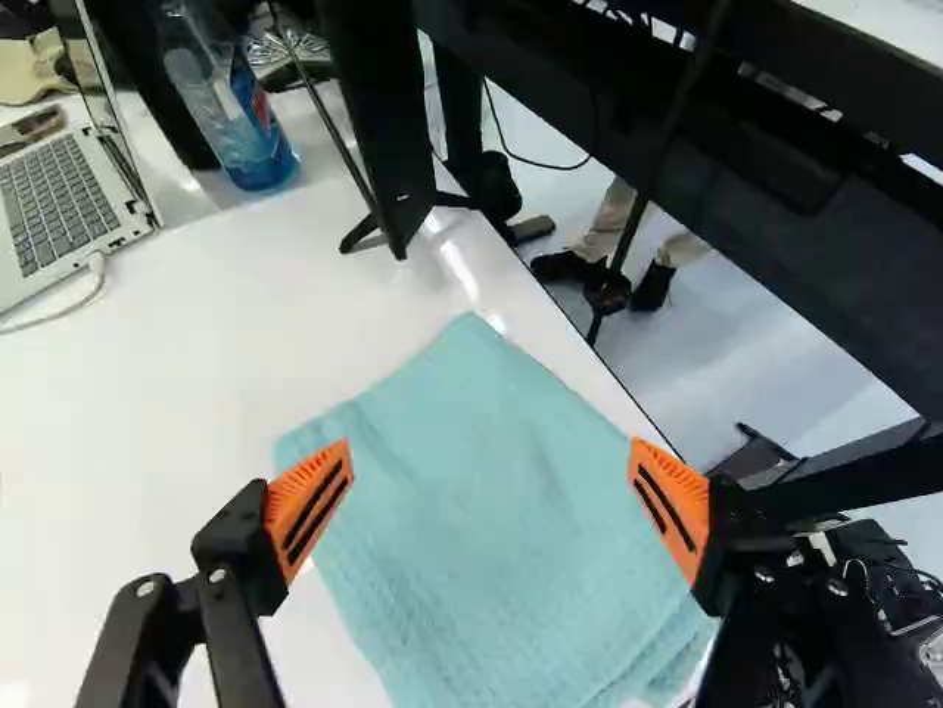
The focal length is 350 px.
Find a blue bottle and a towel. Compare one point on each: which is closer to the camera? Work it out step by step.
Blue bottle: pixel (211, 74), depth ~ 32.1 cm
Towel: pixel (495, 568), depth ~ 21.4 cm
Comparison: 21.4 < 32.1
Closer: towel
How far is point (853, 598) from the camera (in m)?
0.092
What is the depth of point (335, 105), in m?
0.493
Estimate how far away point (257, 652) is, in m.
0.085
